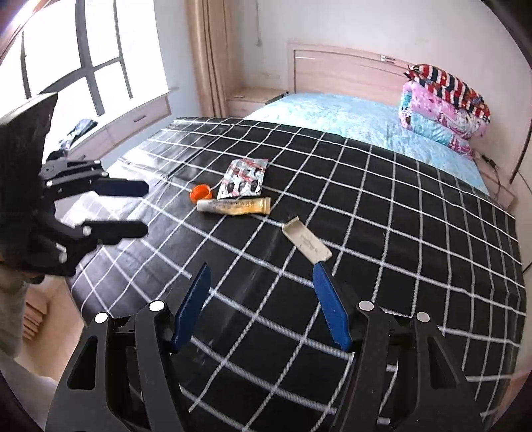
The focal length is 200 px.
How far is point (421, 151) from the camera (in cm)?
80.9
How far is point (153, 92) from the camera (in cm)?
132.2
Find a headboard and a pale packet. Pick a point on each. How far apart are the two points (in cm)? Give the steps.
Headboard: pixel (346, 70), depth ≈ 126.5 cm
Pale packet: pixel (308, 244), depth ≈ 20.6 cm
Gap in the image plane ≈ 138.5 cm
Depth gap = 126.5 - 20.6 = 105.9 cm
Total distance = √(gap in the image plane² + depth gap²) = √(138.5² + 105.9²) = 174.3 cm
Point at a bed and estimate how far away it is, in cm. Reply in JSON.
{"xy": [349, 110], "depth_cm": 118.4}
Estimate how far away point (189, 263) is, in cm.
20.4
